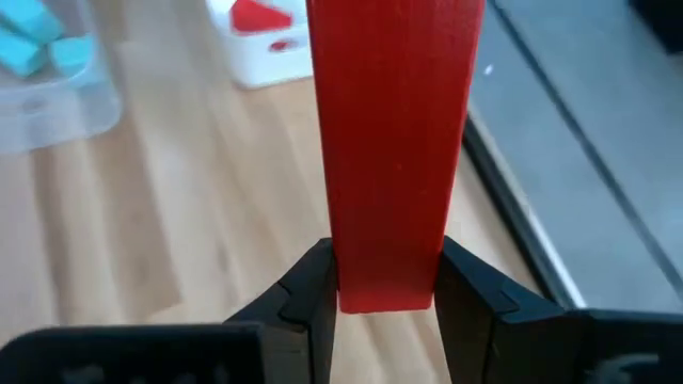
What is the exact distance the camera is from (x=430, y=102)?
6.5 centimetres

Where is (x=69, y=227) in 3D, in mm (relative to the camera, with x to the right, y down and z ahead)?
(-234, 29, 288)

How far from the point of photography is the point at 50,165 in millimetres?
302

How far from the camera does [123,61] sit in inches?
13.88

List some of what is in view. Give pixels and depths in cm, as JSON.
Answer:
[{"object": "red bar", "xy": [393, 139], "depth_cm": 7.0}]

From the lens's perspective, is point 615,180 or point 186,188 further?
point 615,180

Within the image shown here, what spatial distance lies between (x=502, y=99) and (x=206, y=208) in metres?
1.680

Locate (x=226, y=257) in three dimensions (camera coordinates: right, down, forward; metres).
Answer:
(-0.108, 0.057, 0.307)

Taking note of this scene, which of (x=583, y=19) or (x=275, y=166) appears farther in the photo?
(x=583, y=19)

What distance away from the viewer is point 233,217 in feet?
1.054

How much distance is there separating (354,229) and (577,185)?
1.839m

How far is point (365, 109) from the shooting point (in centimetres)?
6.5

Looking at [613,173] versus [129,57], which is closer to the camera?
[129,57]

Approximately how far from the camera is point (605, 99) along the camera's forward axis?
1842mm

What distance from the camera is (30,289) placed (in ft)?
0.876

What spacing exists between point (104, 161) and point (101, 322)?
0.141 meters

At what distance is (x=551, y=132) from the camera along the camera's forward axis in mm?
1666

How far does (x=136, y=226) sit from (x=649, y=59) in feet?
9.157
